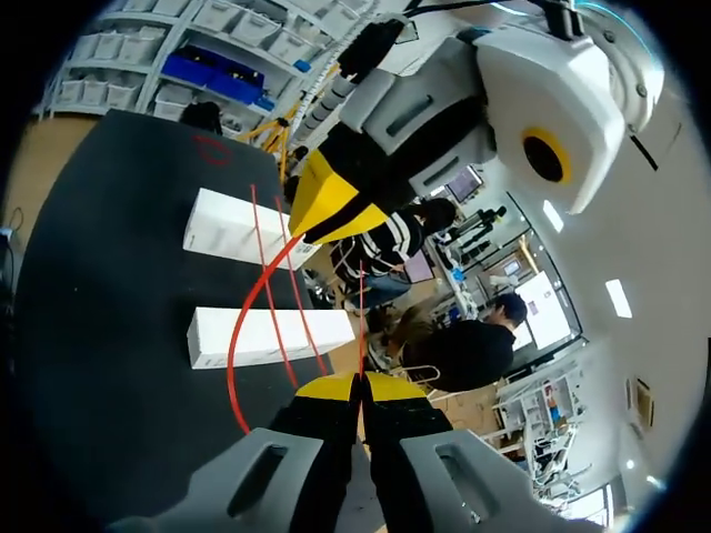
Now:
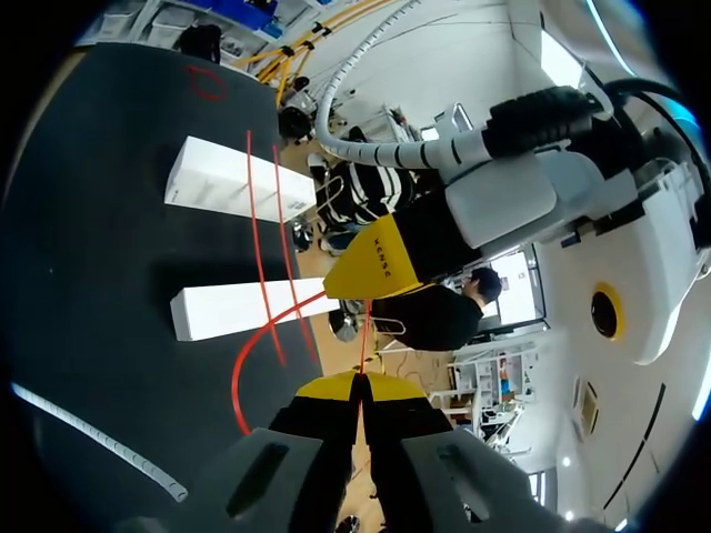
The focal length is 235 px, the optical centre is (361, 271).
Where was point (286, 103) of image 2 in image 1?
[290, 173]
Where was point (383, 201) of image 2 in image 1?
[395, 249]
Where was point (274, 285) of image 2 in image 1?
[285, 315]
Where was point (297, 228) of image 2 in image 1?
[318, 291]
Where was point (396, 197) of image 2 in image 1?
[406, 242]
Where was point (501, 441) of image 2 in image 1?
[559, 466]
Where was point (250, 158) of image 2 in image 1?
[256, 208]
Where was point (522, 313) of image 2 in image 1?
[557, 332]
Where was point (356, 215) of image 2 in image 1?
[372, 269]
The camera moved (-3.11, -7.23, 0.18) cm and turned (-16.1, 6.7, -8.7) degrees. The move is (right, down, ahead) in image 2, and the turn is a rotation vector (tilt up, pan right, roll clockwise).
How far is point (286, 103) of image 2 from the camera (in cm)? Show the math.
Same point in image 1: (290, 173)
Lens distortion: too large to triangulate
Estimated depth ~ 158.0 cm
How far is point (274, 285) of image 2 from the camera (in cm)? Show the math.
Same point in image 1: (285, 315)
Lens distortion: small
Corrected for the turn = (285, 315) rotated by (16.1, -6.7, 8.7) degrees = (253, 234)
Disparity in y = 234 - 285 = -51 px
Pixels from centre = 234 - 271 = -37 px
Depth = (focal length * move down - pixels from centre * move ahead) / disparity = (235 * (-7.23) - (-37) * 0.18) / (-51) = (-1699.05 - (-6.66)) / (-51) = -1692.39 / (-51) = 33.2 cm
